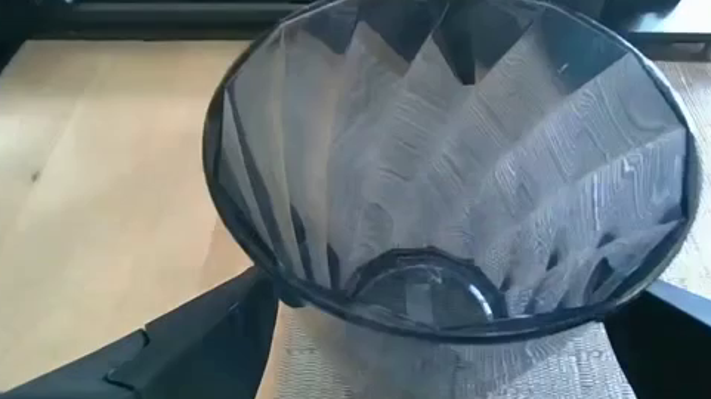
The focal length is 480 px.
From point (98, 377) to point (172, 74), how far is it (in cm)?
27.1

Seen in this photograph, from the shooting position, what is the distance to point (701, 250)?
198mm

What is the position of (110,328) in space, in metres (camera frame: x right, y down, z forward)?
(-0.097, 0.052, 0.198)

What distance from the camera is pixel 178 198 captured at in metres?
0.24

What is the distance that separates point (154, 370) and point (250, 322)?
0.03 meters

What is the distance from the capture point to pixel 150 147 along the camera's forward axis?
10.36 inches

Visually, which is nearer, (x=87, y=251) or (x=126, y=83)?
(x=87, y=251)

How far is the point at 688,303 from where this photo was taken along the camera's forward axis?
0.254 feet

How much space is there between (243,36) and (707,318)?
0.30 meters

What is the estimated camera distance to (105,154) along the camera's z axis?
26.2 centimetres

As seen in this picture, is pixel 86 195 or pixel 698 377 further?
pixel 86 195

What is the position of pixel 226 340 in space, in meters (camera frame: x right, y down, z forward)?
(-0.022, 0.024, 0.083)

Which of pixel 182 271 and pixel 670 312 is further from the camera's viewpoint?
pixel 182 271

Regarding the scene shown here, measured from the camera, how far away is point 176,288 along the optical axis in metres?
0.21

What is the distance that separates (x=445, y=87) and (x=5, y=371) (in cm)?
19.3

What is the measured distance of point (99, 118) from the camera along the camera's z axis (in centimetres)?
28.0

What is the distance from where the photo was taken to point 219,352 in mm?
80

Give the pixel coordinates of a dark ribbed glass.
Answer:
(453, 157)
